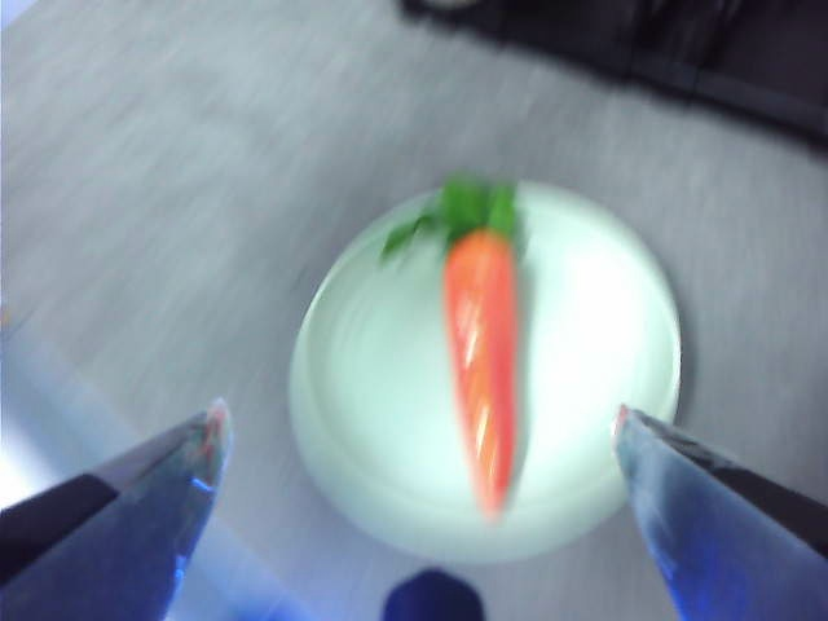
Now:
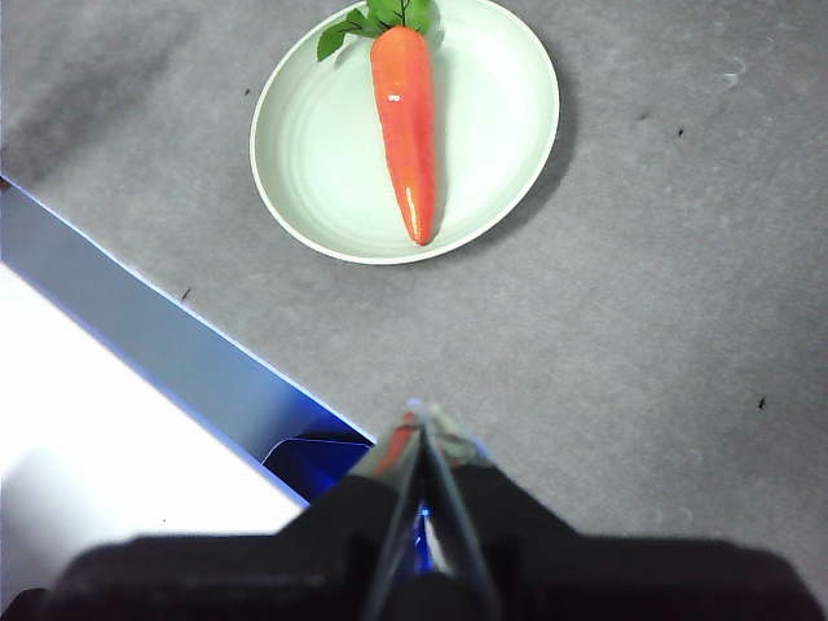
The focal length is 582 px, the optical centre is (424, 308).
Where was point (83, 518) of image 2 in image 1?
out of view
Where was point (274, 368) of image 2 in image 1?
out of view
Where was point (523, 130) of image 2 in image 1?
[630, 368]
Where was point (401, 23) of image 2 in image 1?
[483, 226]
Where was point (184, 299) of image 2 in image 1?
hidden
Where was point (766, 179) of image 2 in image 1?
out of view
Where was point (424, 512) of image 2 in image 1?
on the gripper
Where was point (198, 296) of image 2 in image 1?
hidden
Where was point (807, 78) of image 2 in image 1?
out of view
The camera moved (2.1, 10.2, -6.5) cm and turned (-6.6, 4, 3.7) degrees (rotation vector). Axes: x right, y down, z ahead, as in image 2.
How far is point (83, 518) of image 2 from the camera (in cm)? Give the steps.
Match in image 1: out of view, so can't triangulate
Estimated depth: about 34.9 cm
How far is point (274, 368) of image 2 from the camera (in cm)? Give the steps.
Match in image 1: out of view, so can't triangulate
Estimated depth: about 35.7 cm
